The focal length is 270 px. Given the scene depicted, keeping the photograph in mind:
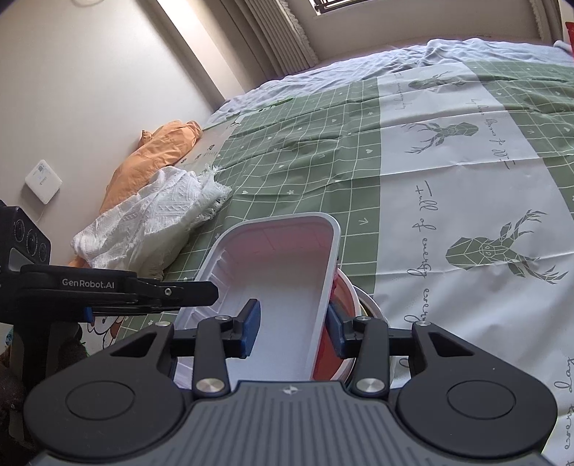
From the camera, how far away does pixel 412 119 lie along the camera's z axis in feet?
1.676

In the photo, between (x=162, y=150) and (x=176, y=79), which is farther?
(x=176, y=79)

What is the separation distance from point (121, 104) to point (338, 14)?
162.3 centimetres

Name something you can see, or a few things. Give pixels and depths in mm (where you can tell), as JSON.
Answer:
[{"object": "tub", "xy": [280, 258], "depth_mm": 215}, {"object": "red bowl", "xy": [329, 353]}, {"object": "orange garment", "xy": [153, 153], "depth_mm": 1017}, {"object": "white knitted cloth", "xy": [153, 222], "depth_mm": 533}]

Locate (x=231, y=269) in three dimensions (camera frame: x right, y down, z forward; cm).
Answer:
(-4.6, 3.0, 22.2)

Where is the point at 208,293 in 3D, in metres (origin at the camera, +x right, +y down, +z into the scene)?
(-0.058, 0.045, 0.194)

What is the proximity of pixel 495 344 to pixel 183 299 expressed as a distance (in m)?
0.290

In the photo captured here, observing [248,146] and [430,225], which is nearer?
[430,225]

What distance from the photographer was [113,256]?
65.0 cm

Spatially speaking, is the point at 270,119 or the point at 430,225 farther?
the point at 270,119

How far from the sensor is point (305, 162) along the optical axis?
1.875ft

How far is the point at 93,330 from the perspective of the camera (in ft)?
1.797

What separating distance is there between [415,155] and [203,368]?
0.487 meters

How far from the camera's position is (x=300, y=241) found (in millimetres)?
210

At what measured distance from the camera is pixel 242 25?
1.724m

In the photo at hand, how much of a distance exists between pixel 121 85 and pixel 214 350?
154.8 cm

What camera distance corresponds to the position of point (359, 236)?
37.8 centimetres

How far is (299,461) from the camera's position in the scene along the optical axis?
3.4 centimetres
